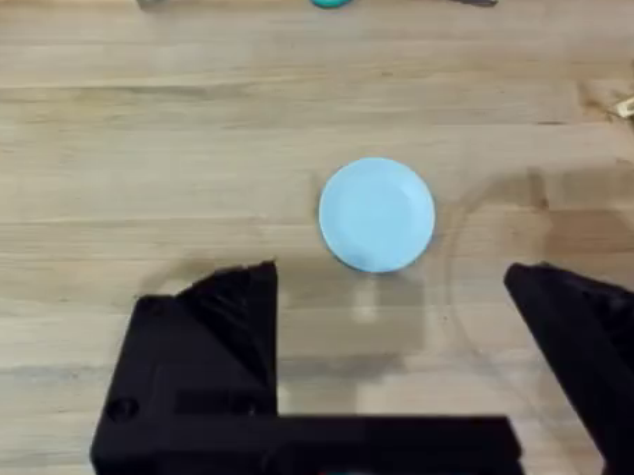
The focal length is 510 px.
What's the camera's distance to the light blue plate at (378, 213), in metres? It's about 0.511 m away.
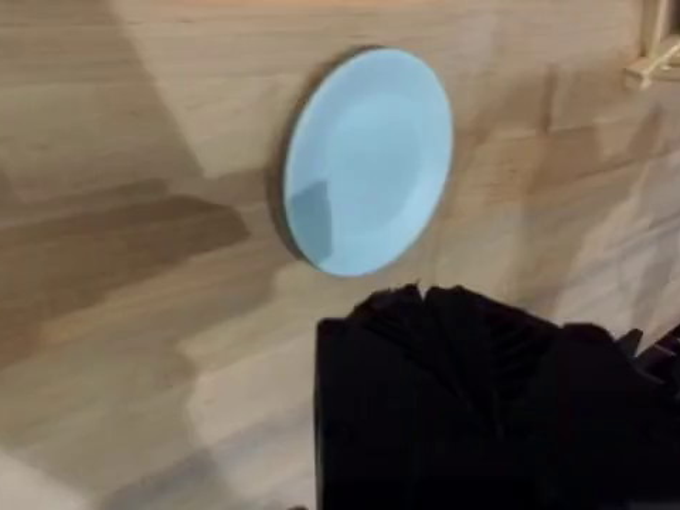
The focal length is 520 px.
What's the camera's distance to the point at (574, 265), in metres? It's about 0.498 m away.
